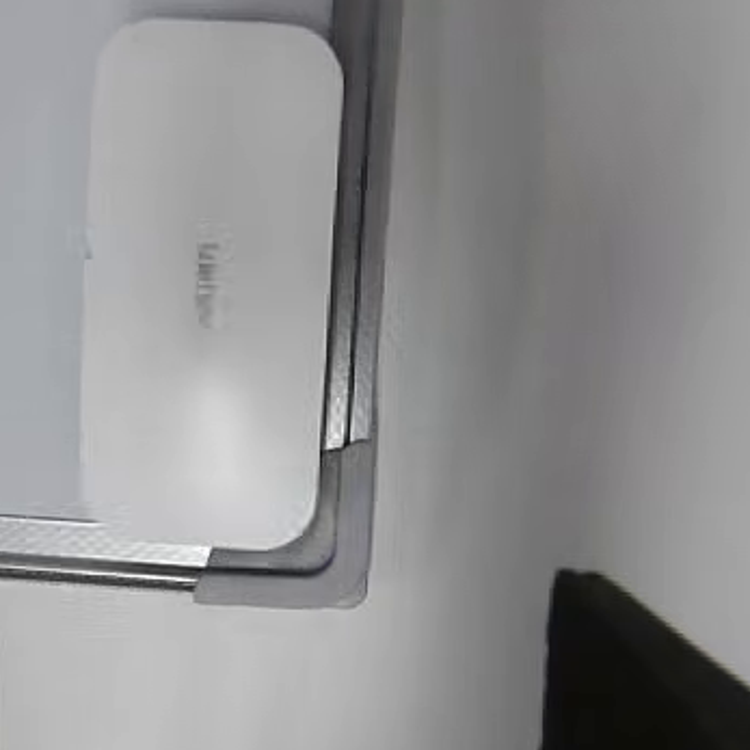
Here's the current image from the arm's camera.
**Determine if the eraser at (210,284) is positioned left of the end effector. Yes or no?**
yes

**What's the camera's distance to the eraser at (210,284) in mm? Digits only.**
285

